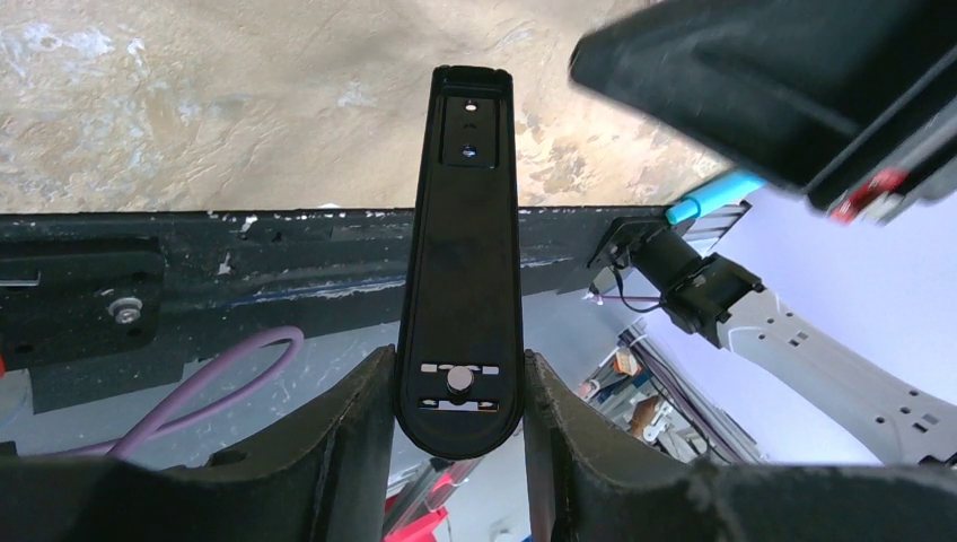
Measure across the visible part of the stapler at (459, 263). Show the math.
Real size ≈ 3.5 cm
Endpoints: (409, 263), (519, 263)
Size in the image = 519 − 409 = 110 px
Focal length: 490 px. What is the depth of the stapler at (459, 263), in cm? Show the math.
Depth = focal length × real size ÷ size in the image = 490 × 3.5 ÷ 110 = 15.6 cm
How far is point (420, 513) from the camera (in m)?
0.957
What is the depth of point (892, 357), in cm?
66.6
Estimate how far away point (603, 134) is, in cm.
38.2
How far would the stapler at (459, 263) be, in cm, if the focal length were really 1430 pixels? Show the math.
Depth = focal length × real size ÷ size in the image = 1430 × 3.5 ÷ 110 = 45.5 cm
